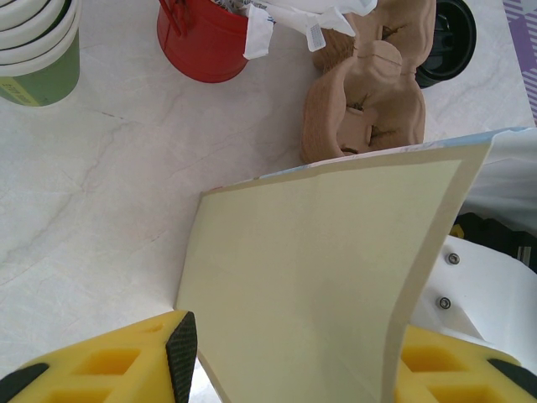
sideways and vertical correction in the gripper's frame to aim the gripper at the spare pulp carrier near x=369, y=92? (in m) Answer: 0.099 m to the right, then 0.030 m up
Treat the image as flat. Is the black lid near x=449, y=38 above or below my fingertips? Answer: Above
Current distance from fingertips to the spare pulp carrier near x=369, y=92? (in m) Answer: About 0.274 m
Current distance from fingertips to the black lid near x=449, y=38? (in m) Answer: About 0.427 m
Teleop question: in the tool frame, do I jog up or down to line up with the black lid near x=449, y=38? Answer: Up
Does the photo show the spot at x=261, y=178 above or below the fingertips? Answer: Above
